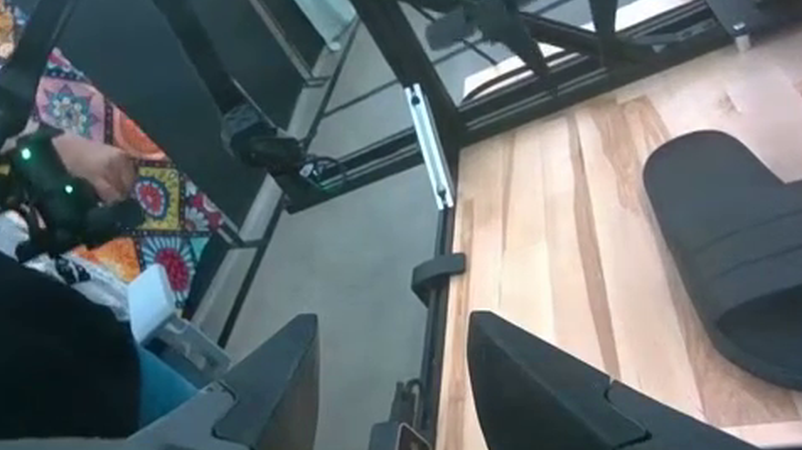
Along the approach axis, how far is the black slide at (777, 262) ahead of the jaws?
20.2 cm forward.
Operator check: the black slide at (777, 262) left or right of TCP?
The black slide at (777, 262)? right.
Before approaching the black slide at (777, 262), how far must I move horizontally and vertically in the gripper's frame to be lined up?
Go 24.7 cm right and 7.1 cm down.
